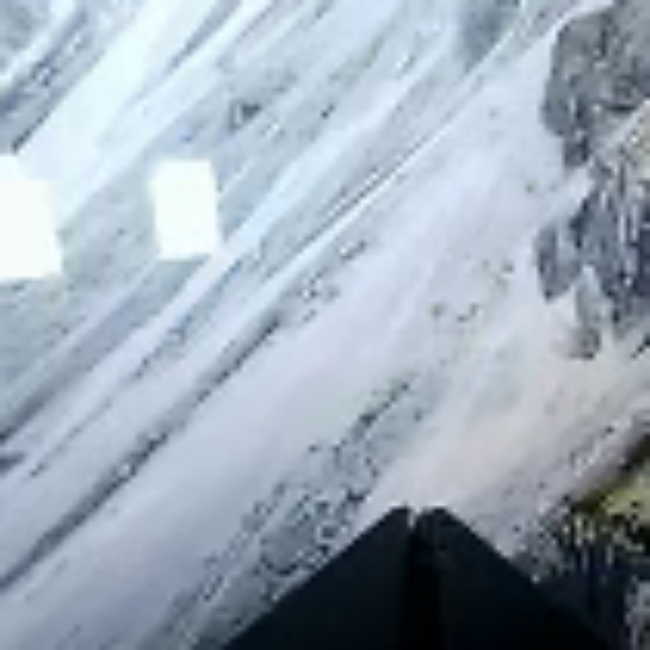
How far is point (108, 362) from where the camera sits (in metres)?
0.426

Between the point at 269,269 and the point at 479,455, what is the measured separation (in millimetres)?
88

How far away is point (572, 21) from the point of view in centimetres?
41.8

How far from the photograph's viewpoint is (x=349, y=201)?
0.423m

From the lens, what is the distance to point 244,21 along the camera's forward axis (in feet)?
1.328

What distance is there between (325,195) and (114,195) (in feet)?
0.192

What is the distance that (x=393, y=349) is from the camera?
1.437ft

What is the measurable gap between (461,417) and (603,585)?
76mm

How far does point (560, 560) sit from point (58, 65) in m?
0.214

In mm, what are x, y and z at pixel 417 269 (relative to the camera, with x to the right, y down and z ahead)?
(27, -16, 432)

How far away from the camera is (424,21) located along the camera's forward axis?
0.412 m

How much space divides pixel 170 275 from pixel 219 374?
3.3cm

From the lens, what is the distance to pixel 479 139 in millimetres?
424

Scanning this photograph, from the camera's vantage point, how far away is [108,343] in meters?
0.425

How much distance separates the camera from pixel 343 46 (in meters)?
0.411

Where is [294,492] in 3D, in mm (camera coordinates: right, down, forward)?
(-9, 50, 446)

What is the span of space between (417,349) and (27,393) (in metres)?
0.113

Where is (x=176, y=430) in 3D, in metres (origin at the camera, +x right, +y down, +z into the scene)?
(-0.043, 0.031, 0.435)
